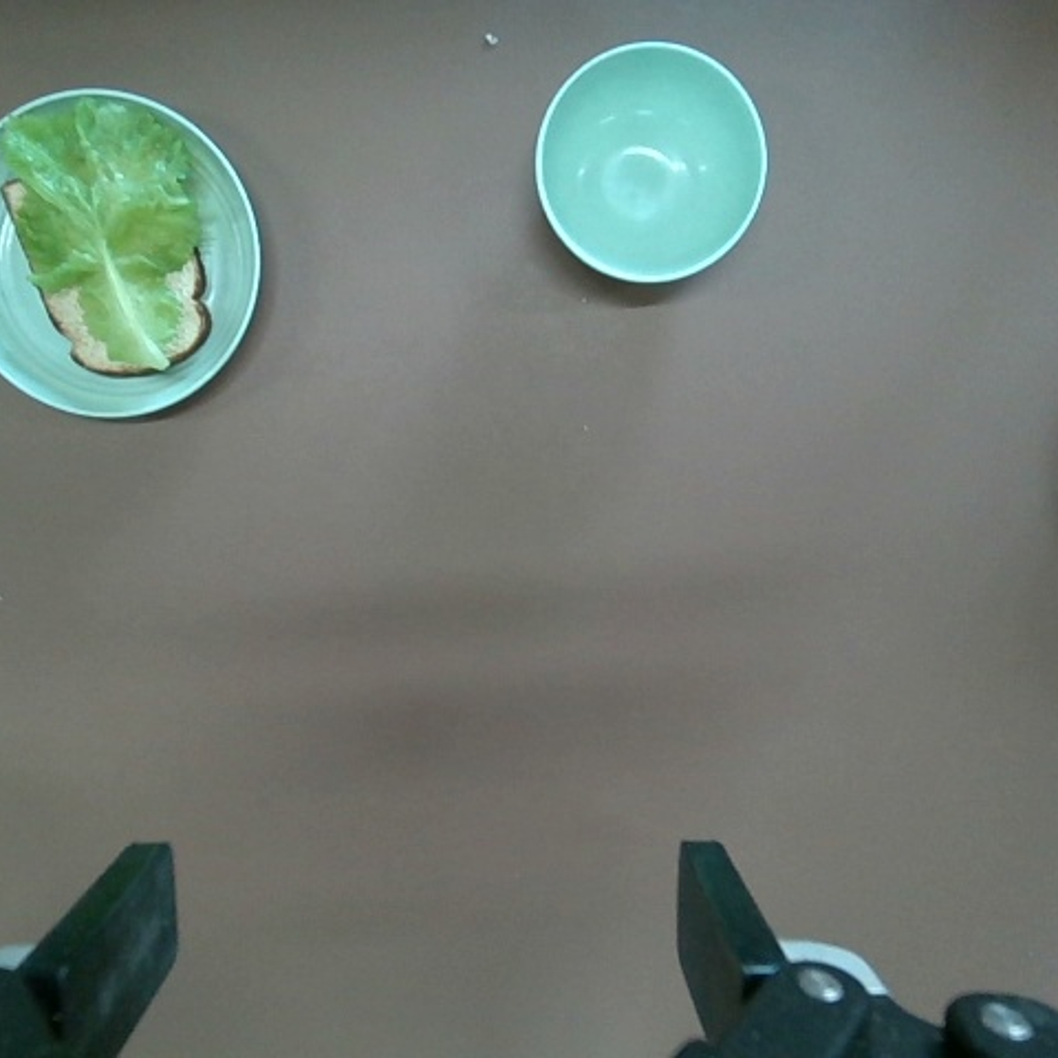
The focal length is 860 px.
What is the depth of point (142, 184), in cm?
51.5
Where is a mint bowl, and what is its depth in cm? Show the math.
Position in the image: (649, 148)
Endpoints: (536, 162), (765, 162)
Size in pixels = 765 − 536 = 229 px
Physical size ≈ 13.7 cm
Depth = focal length × physical size / size in pixels = 860 × 13.7 / 229 = 51.4 cm
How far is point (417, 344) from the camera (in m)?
0.560
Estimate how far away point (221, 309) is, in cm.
54.9
